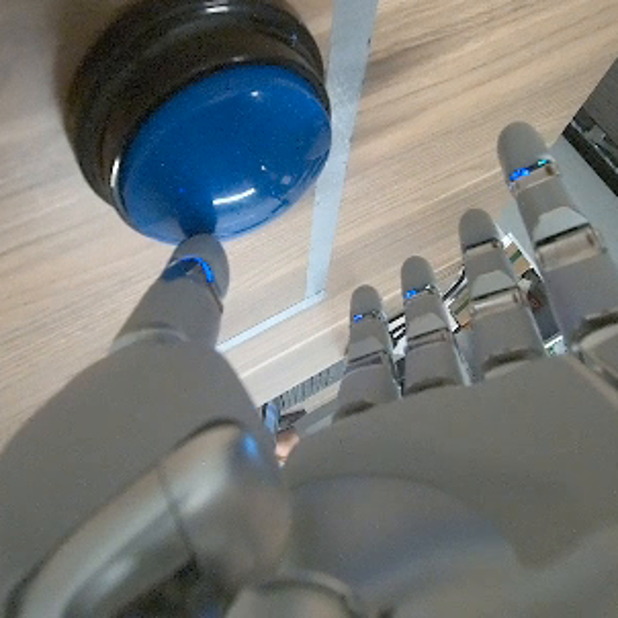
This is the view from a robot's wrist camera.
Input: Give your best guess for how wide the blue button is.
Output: Approx. 6.6 cm.
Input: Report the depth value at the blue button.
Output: Approx. 13.3 cm.
